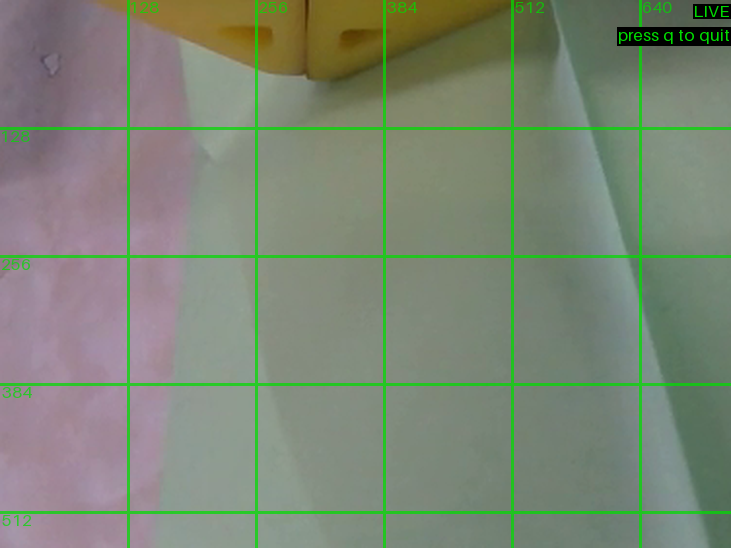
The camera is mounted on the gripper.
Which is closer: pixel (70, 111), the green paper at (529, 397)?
It looks like the green paper at (529, 397) is nearer.

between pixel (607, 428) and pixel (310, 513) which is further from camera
That would be pixel (310, 513).

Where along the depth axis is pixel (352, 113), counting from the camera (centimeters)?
About 8.9 cm from the camera.

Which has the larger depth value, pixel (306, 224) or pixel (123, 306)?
It would be pixel (123, 306).

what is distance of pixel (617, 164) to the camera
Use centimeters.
I'd estimate 6.8 cm.

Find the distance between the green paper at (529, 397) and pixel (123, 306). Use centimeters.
Best guess: 7.9 cm.

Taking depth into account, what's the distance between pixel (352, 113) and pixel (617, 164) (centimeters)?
Straight line: 3.2 cm.

